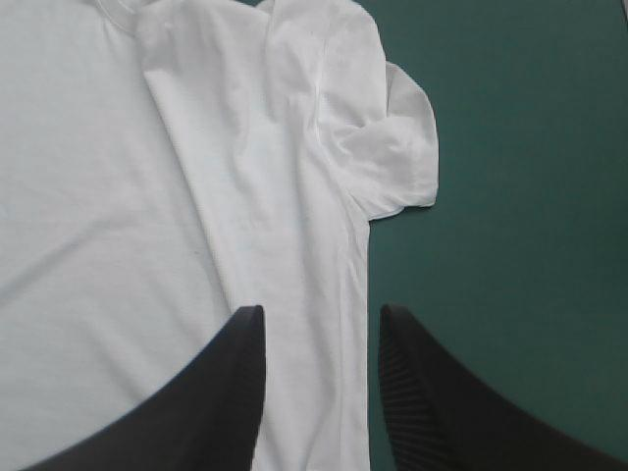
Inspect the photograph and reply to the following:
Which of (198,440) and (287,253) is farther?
(287,253)

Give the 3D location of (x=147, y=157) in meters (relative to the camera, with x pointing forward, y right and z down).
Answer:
(0.427, -0.145, -0.049)

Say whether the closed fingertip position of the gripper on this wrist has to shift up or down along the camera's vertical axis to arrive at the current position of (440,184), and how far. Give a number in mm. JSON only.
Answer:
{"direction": "up", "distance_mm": 56}

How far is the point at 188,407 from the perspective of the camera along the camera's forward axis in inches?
2.98

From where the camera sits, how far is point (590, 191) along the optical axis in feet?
1.37

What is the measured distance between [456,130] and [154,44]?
29.2cm

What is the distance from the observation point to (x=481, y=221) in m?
0.41

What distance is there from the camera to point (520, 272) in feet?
1.30

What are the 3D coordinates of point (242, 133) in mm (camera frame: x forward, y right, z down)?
(433, -63, -70)

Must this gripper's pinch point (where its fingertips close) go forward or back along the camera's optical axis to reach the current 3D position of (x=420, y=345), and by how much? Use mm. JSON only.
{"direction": "back", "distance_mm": 27}

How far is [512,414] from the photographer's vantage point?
0.241ft

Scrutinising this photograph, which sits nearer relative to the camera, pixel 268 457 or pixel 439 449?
pixel 439 449

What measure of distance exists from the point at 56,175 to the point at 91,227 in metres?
0.06

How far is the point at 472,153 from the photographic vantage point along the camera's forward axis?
43.3cm

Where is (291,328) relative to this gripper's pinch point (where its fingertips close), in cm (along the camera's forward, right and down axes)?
(25.5, -1.8, 5.8)

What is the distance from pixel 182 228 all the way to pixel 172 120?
0.10 m

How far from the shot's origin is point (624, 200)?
0.41 metres

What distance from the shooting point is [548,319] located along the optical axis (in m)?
0.38

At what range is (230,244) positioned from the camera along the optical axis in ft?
1.33

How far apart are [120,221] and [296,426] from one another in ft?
0.71

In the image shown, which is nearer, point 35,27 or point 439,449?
point 439,449

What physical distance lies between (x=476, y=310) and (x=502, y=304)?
0.02 meters

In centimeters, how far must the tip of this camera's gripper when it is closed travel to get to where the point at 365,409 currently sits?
27.1

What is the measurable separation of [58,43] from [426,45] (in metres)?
0.35

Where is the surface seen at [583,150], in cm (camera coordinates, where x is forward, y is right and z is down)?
(43.2, 23.8, -5.5)
